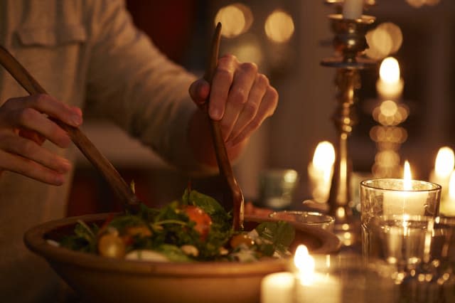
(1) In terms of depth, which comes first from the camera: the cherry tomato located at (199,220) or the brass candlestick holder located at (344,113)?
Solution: the cherry tomato
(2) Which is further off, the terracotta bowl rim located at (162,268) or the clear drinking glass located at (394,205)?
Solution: the clear drinking glass
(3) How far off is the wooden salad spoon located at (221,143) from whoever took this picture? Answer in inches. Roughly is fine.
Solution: 50 in
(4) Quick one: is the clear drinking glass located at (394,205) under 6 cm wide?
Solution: no
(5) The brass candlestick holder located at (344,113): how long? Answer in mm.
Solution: 321 mm
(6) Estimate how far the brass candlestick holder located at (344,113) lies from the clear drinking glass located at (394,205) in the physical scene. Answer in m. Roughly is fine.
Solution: 0.31 m
